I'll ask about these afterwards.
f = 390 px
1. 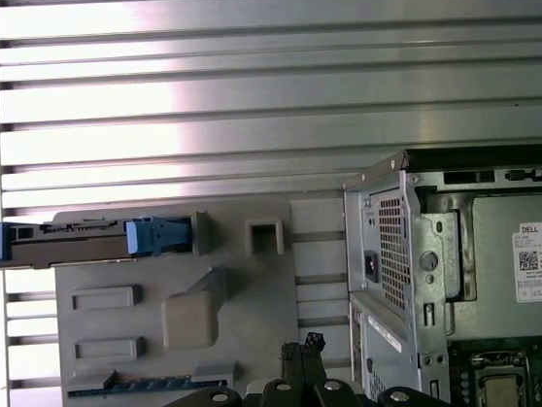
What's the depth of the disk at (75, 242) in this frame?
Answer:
204 mm.
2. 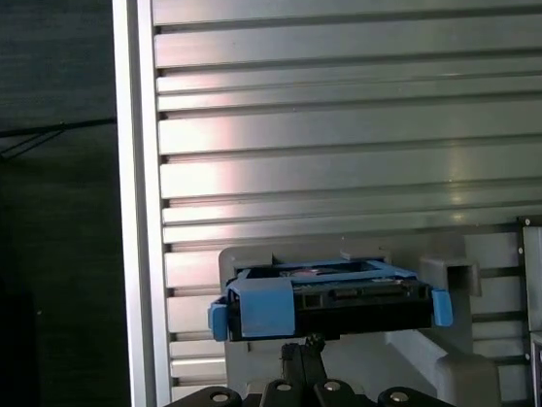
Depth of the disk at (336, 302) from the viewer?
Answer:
188 mm.
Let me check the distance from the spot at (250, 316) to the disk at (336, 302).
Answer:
42 mm.
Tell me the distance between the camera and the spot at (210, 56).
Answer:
352 mm.
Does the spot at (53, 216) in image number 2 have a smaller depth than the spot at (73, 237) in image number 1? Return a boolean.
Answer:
False
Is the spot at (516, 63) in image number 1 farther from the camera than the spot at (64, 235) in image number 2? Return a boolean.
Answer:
False
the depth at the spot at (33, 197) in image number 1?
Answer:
361 mm.
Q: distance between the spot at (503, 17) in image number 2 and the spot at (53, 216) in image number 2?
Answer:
1207 mm.
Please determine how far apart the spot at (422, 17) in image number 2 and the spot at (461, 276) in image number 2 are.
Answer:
233 mm.
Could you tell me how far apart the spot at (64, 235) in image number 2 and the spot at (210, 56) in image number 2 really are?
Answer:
1011 mm.
